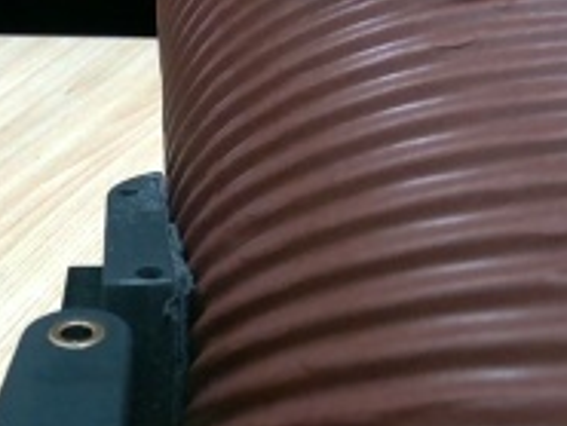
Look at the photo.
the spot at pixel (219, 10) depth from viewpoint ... 9.6 centimeters
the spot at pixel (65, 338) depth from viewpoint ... 7.5 centimeters
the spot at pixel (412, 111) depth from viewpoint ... 7.3 centimeters
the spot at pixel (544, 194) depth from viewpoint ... 6.6 centimeters
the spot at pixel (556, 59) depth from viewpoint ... 7.4 centimeters
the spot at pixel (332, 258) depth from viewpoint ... 7.1 centimeters
